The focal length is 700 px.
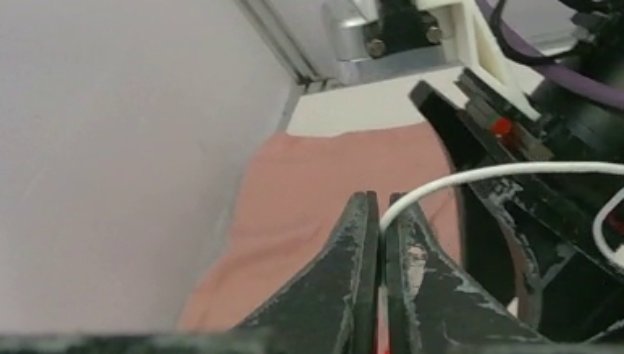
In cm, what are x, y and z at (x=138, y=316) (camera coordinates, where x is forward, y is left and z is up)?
(76.7, 17.8, -14.3)

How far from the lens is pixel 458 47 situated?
9.00 inches

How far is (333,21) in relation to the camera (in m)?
0.223

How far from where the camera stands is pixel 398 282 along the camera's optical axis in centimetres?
9.6

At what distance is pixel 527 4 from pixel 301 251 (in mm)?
406

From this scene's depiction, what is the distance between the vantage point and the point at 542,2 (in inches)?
32.08

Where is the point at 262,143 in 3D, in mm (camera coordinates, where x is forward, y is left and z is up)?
(963, 64, 47)

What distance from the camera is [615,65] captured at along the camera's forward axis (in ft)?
0.770

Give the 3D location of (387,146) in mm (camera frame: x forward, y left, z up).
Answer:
(804, -88, 36)

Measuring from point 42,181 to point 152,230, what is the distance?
0.461ft

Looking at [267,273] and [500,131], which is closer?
[500,131]

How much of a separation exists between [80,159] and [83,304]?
5.60 inches

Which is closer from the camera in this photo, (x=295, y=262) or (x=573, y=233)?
(x=573, y=233)

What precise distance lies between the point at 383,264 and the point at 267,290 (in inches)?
25.74

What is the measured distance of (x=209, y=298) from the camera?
775mm

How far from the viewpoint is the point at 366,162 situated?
2.636ft

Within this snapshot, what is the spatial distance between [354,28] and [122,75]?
1.995 ft

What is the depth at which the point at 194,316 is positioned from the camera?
2.528 feet

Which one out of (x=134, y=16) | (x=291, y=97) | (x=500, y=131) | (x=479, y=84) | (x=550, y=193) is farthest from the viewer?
(x=291, y=97)

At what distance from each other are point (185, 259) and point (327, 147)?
0.208 m

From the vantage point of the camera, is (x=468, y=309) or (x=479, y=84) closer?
(x=468, y=309)

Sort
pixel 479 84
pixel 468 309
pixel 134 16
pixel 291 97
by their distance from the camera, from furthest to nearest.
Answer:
pixel 291 97
pixel 134 16
pixel 479 84
pixel 468 309

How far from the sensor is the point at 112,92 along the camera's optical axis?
30.29 inches
